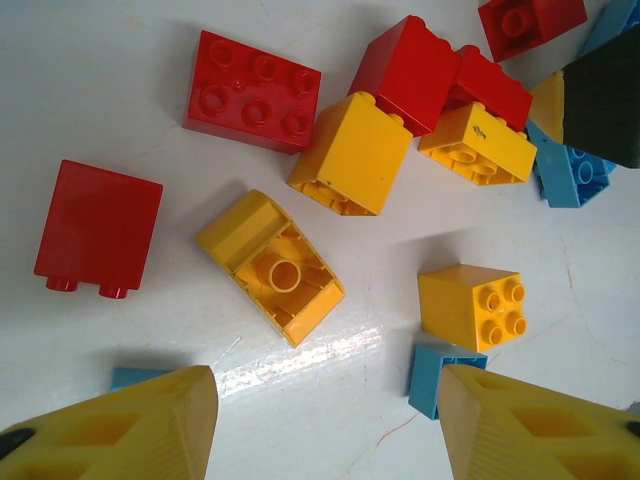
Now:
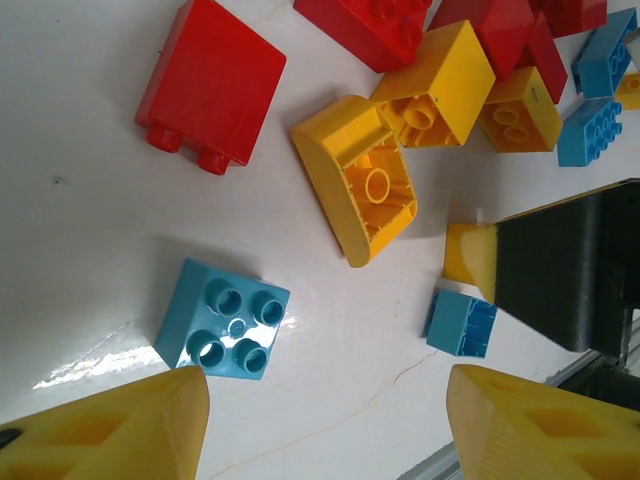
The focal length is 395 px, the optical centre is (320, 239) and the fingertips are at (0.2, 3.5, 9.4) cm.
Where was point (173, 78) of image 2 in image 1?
[51, 237]
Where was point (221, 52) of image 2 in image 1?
[93, 202]
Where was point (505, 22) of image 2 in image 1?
[413, 76]
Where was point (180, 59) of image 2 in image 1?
[55, 219]
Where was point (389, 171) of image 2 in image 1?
[299, 256]
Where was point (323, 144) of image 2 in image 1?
[213, 253]
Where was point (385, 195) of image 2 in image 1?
[297, 282]
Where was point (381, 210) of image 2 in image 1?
[306, 290]
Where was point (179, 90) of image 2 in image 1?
[59, 245]
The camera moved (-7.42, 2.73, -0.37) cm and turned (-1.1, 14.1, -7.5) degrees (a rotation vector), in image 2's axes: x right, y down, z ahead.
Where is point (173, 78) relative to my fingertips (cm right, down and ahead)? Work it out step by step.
Same point in image 1: (51, 237)
Lens distortion: small
Corrected for the turn = (51, 237) rotated by (1.1, -14.1, 7.5) degrees = (-120, 177)
Shift in x = -120 - 173 = -293 px
Pixels from centre = -120 - 320 = -440 px
Depth = (focal length * move right - pixels from centre * move ahead) / shift = (395 * (-7.42) - (-440) * (-0.37)) / (-293) = (-2930.9 - 162.8) / (-293) = -3093.7 / (-293) = 10.6 cm
Right of the camera = (x - centre x) * depth / focal length = (173 - 320) * 10.6 / 395 = -3.9 cm
Down from the camera = (y - centre y) * depth / focal length = (78 - 239) * 10.6 / 395 = -4.3 cm
Offset = (right, down, depth) - fingertips = (-3.9, -4.3, 10.6) - (0.2, 3.5, 9.4) = (-4.1, -7.8, 1.2) cm
Between the fingers? no
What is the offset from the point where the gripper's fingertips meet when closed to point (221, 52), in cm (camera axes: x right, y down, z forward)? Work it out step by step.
Same point in image 1: (93, 202)
Lens distortion: small
Corrected for the turn = (93, 202) rotated by (1.1, -14.1, 7.5) degrees = (-52, 143)
Shift in x = -52 - 221 = -273 px
Pixels from centre = -52 - 320 = -372 px
Depth = (focal length * move right - pixels from centre * move ahead) / shift = (395 * (-7.42) - (-372) * (-0.37)) / (-273) = (-2930.9 - 137.64) / (-273) = -3068.54 / (-273) = 11.2 cm
Right of the camera = (x - centre x) * depth / focal length = (221 - 320) * 11.2 / 395 = -2.8 cm
Down from the camera = (y - centre y) * depth / focal length = (52 - 239) * 11.2 / 395 = -5.3 cm
Offset = (right, down, depth) - fingertips = (-2.8, -5.3, 11.2) - (0.2, 3.5, 9.4) = (-3.0, -8.8, 1.8) cm
Between the fingers? no
